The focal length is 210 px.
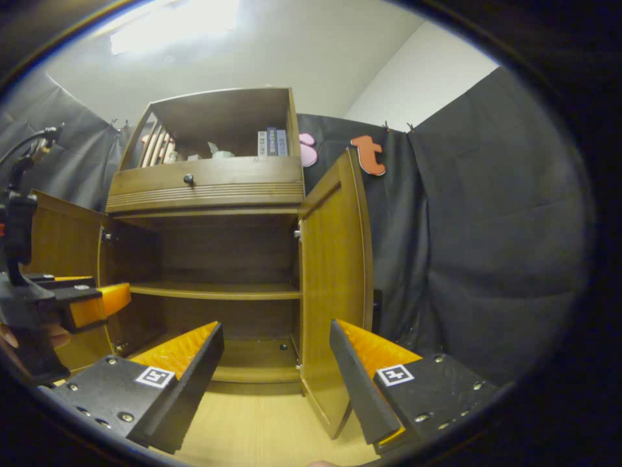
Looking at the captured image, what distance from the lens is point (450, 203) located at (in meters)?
0.942

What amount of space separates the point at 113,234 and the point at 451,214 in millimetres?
1415

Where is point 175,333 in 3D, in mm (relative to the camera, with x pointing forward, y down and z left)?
(601, 457, 517)

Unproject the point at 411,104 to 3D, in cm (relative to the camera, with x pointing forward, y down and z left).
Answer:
(126.4, -119.8, -89.7)

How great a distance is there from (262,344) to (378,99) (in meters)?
2.478

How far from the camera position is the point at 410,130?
4.090 feet

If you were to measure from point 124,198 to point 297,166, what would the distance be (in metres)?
0.476

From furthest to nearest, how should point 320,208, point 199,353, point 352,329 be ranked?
1. point 320,208
2. point 352,329
3. point 199,353

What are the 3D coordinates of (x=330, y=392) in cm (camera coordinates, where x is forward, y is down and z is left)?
(24.1, 28.9, -4.7)

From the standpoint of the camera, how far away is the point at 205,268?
2.322ft

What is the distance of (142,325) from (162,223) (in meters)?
0.400

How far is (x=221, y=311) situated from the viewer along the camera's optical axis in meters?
0.695

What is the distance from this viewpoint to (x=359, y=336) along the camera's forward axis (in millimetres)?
122

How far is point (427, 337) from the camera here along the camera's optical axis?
0.875 m

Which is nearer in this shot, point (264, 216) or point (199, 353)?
point (199, 353)

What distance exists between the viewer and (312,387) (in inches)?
12.68

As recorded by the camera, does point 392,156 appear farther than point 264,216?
Yes

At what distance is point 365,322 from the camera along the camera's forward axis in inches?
7.16

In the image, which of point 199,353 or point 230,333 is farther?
point 230,333

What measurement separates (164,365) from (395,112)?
210.1 centimetres

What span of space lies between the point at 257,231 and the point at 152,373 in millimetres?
758

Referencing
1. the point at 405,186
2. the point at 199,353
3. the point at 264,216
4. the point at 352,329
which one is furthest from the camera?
the point at 405,186

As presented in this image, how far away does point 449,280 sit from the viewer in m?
0.872
